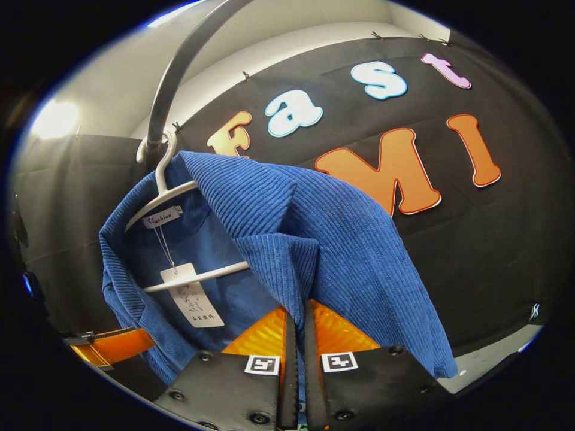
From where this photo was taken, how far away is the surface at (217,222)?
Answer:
17.6 centimeters
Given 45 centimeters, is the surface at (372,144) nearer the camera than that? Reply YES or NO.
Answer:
NO
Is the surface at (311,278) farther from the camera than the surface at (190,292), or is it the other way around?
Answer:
the surface at (190,292)
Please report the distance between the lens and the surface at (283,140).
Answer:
73.9 centimeters
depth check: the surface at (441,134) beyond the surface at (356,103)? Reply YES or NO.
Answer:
NO
